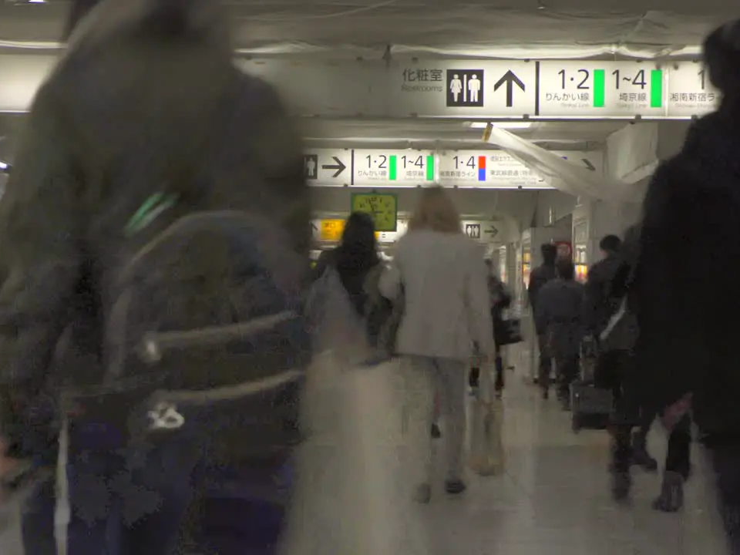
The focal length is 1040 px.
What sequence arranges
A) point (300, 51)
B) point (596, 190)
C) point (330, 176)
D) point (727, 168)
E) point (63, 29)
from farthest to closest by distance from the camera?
point (330, 176) > point (596, 190) > point (300, 51) > point (727, 168) > point (63, 29)

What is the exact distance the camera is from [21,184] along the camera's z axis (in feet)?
5.88

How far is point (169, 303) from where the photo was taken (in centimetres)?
162

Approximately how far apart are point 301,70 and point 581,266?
6943mm

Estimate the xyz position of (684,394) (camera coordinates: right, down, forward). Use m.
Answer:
(0.85, 0.31, 2.78)

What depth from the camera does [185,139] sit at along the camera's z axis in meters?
1.67

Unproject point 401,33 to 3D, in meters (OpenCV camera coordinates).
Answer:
(0.27, -2.12, 9.02)

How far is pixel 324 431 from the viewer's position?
6.20 ft

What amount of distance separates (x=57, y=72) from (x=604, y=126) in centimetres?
1298

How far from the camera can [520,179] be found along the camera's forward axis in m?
15.7

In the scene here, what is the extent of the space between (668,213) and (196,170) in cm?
155

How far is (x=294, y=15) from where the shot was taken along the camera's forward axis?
8.29 metres

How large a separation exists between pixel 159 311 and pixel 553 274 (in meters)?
11.9

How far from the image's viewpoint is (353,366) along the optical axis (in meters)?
2.16

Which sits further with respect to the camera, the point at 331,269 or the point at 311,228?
the point at 331,269

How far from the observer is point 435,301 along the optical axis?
6184 millimetres

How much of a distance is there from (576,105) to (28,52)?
491 centimetres

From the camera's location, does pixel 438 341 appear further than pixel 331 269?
Yes

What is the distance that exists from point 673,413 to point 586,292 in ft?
14.6

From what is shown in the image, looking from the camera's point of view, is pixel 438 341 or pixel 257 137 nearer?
pixel 257 137

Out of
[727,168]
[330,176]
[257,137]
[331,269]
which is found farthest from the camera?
[330,176]

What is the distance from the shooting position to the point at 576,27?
8734 mm

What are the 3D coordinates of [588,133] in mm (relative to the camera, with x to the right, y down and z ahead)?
(3156, -2076, 14969)
